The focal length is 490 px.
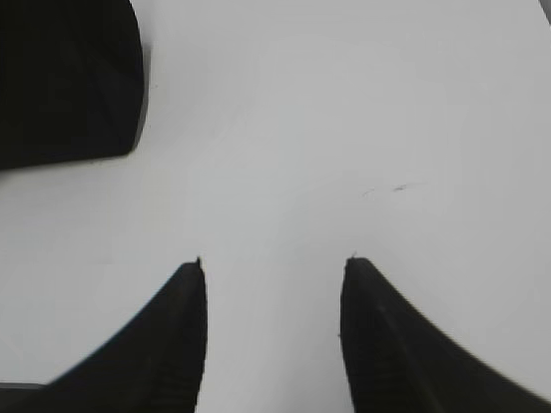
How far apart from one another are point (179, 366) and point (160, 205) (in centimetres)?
30.0

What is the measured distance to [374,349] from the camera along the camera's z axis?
0.304 ft

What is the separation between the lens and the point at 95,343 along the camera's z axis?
327mm

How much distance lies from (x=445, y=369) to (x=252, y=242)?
28.5 cm

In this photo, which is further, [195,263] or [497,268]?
[497,268]

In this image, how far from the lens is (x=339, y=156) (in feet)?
1.289

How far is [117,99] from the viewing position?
38.1cm

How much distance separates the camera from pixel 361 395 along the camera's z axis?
104 millimetres

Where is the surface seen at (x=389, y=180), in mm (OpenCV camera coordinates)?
(88, -20, 377)

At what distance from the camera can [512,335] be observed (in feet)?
1.013

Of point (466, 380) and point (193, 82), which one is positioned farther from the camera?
point (193, 82)

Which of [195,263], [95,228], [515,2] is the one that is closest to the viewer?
[195,263]

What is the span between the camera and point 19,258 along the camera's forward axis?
36.3 cm

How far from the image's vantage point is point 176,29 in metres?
0.488

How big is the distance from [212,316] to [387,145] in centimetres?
19.3

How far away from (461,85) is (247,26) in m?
0.212

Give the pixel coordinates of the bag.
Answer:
(60,67)

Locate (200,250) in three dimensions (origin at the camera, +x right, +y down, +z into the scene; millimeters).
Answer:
(-55, 32, 356)
